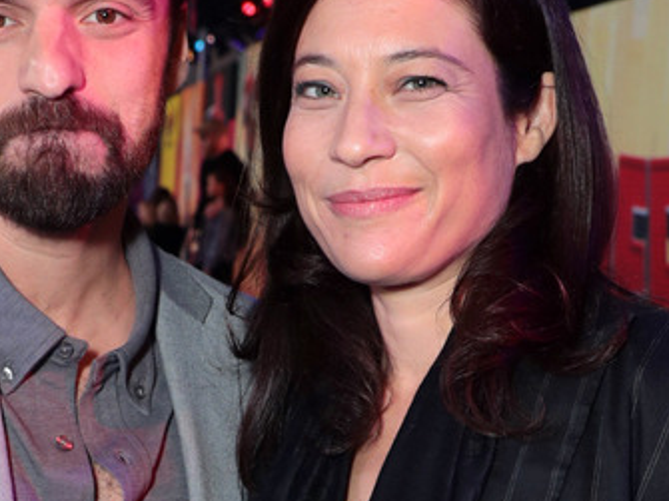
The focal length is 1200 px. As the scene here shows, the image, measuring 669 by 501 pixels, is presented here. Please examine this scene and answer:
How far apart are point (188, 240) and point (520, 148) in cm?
923

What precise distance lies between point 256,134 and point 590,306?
31.0 inches

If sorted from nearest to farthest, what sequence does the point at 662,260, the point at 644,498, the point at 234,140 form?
the point at 644,498 → the point at 662,260 → the point at 234,140

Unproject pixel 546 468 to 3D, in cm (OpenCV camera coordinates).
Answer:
(29, 30, 171)

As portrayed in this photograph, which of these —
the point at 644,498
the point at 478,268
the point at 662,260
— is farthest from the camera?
the point at 662,260

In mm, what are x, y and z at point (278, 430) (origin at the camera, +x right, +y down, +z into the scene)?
(-105, 332, 2238)

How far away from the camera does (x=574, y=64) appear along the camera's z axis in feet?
6.44

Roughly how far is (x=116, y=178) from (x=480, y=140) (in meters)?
0.59

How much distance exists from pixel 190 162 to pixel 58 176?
14.8m

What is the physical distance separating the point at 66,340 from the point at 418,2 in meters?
0.80

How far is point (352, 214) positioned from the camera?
1917 mm

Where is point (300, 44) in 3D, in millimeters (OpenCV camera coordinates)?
(-58, -350, 2027)

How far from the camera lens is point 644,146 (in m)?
4.76

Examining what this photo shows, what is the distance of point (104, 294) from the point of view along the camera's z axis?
6.99 feet

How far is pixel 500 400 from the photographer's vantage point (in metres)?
1.79

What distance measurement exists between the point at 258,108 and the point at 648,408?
958mm

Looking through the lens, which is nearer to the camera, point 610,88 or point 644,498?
point 644,498

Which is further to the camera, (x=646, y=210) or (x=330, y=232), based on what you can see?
(x=646, y=210)

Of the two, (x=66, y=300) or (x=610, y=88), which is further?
(x=610, y=88)

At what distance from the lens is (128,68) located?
1.96m

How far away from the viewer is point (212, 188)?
8616 millimetres

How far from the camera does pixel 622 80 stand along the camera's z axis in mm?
4845

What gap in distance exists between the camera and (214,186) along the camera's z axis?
27.9 ft
